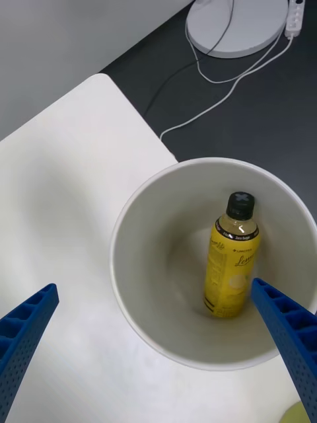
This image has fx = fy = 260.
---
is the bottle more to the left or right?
right

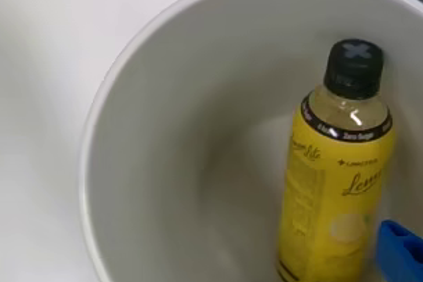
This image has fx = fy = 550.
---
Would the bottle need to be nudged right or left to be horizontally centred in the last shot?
left

